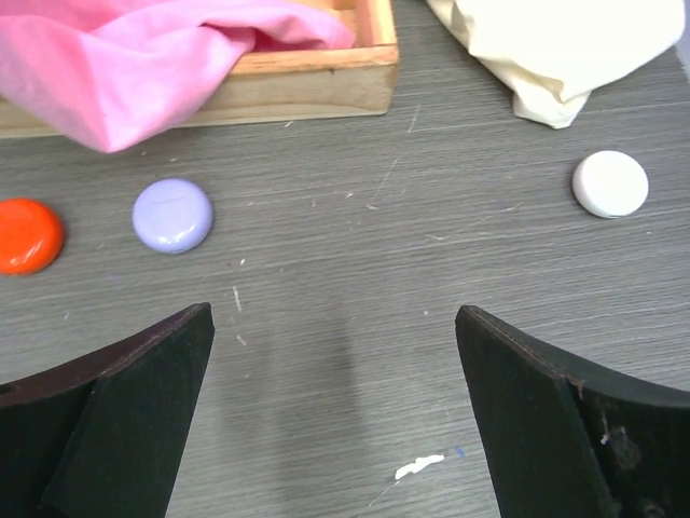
To make the white round puck at [609, 180] bump the lilac round disc at [174, 210] by a sideways shove, should the shove go rightward or leftward, as the camera sees it?
Options: leftward | rightward

leftward

Which direction, left or right, would the lilac round disc at [174, 210] travel in this view if relocated farther from the gripper on the same side?
Options: left | right

left

